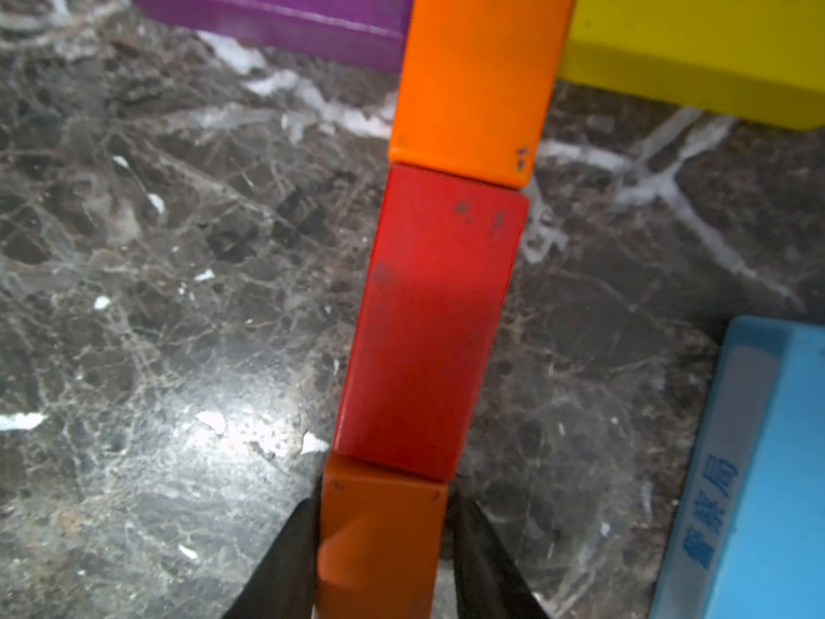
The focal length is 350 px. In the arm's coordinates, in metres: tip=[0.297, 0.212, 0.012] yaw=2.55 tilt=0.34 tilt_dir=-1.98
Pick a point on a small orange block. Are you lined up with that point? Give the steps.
Small orange block: at (381, 506)
Spot straight below the gripper: (383, 516)
Error right in the image ≈ 0.000 m
Error up in the image ≈ 0.012 m
Image right, in the arm's axes = (cos(yaw), sin(yaw)) = (cos(2.55), sin(2.55)) = (-0.830, 0.558)
Image up, in the arm's axes = (-sin(yaw), cos(yaw)) = (-0.558, -0.830)
Move = error right × image right + error up × image up = 0.000 × (-0.830, 0.558) + 0.012 × (-0.558, -0.830) = (-0.007, -0.010) m
Goal = tip + move = (0.297, 0.212) + (-0.007, -0.010) = (0.290, 0.202) m
Distance to move = √((-0.007)² + (-0.010)²) = 0.012 m
Lined up (within 0.02 m)? 0.012 < 0.02, so yes
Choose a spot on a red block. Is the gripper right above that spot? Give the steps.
Red block: at (449, 220)
Spot straight below the gripper: (383, 516)
Error right in the image ≈ 0.013 m
Error up in the image ≈ 0.072 m
Image right, in the arm's axes = (cos(yaw), sin(yaw)) = (cos(2.55), sin(2.55)) = (-0.830, 0.558)
Image up, in the arm's axes = (-sin(yaw), cos(yaw)) = (-0.558, -0.830)
Move = error right × image right + error up × image up = 0.013 × (-0.830, 0.558) + 0.072 × (-0.558, -0.830) = (-0.051, -0.053) m
Goal = tip + move = (0.297, 0.212) + (-0.051, -0.053) = (0.246, 0.159) m
Distance to move = √((-0.051)² + (-0.053)²) = 0.074 m
Lined up (within 0.02 m)? 0.074 ≥ 0.02, so no
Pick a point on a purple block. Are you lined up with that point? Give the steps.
Purple block: at (346, 31)
Spot straight below the gripper: (383, 516)
Error right in the image ≈ -0.008 m
Error up in the image ≈ 0.105 m
Image right, in the arm's axes = (cos(yaw), sin(yaw)) = (cos(2.55), sin(2.55)) = (-0.830, 0.558)
Image up, in the arm's axes = (-sin(yaw), cos(yaw)) = (-0.558, -0.830)
Move = error right × image right + error up × image up = -0.008 × (-0.830, 0.558) + 0.105 × (-0.558, -0.830) = (-0.052, -0.092) m
Goal = tip + move = (0.297, 0.212) + (-0.052, -0.092) = (0.245, 0.120) m
Distance to move = √((-0.052)² + (-0.092)²) = 0.106 m
Lined up (within 0.02 m)? 0.106 ≥ 0.02, so no
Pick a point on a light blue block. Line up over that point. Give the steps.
Light blue block: at (783, 480)
Spot straight below the gripper: (383, 516)
Error right in the image ≈ 0.088 m
Error up in the image ≈ 0.021 m
Image right, in the arm's axes = (cos(yaw), sin(yaw)) = (cos(2.55), sin(2.55)) = (-0.830, 0.558)
Image up, in the arm's axes = (-sin(yaw), cos(yaw)) = (-0.558, -0.830)
Move = error right × image right + error up × image up = 0.088 × (-0.830, 0.558) + 0.021 × (-0.558, -0.830) = (-0.085, 0.032) m
Goal = tip + move = (0.297, 0.212) + (-0.085, 0.032) = (0.212, 0.244) m
Distance to move = √((-0.085)² + 0.032²) = 0.091 m
Already lined up (within 0.02 m)? 0.091 ≥ 0.02, so no
